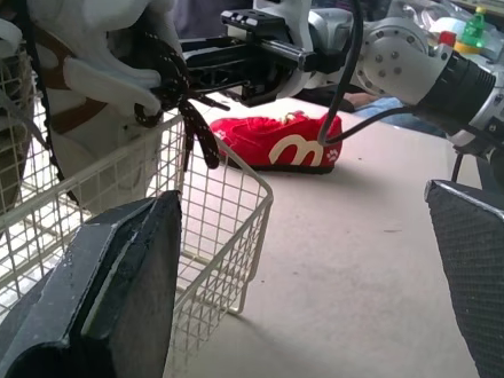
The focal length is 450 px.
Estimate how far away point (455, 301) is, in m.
0.090
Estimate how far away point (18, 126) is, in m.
0.237
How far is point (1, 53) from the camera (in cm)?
18.7
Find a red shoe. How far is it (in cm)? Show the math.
Position in the image: (272, 144)
Endpoints: (274, 170), (277, 120)
Span in the image = √((277 - 274)² + (170 - 120)²) = 50 px
True span ≈ 5.6 cm
Depth = focal length · true span / span in the image = 450 · 5.6 / 50 = 50.4 cm
